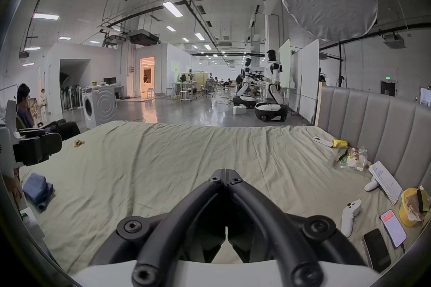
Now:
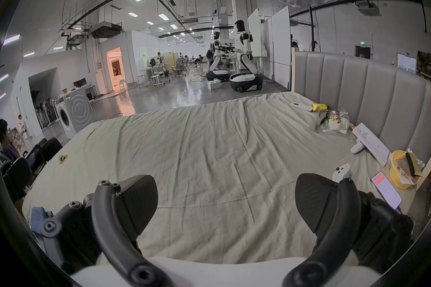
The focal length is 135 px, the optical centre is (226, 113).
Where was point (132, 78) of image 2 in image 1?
[161, 88]
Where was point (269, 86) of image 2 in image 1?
[293, 119]
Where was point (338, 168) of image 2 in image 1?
[349, 204]
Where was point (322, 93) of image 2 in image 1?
[344, 129]
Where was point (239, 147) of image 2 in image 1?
[257, 173]
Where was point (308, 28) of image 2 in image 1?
[336, 63]
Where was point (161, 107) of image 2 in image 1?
[185, 122]
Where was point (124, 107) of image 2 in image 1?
[147, 114]
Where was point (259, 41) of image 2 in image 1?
[288, 72]
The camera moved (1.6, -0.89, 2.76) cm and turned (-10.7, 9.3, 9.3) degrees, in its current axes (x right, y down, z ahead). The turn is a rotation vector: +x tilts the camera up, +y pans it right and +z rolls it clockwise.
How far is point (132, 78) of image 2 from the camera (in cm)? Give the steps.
In image 1: (161, 88)
Lens distortion: too large to triangulate
Depth by eye ≈ 549.1 cm
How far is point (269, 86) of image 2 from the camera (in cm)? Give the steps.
In image 1: (293, 119)
Lens distortion: too large to triangulate
Depth by eye ≈ 305.6 cm
